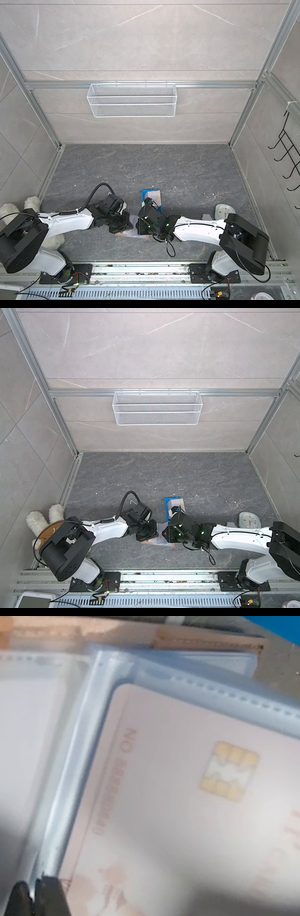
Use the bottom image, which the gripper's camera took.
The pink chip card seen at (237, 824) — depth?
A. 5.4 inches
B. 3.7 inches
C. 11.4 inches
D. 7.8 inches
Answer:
B
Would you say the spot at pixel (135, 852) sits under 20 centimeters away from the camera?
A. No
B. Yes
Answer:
B
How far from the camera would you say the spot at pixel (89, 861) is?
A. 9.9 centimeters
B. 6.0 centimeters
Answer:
A
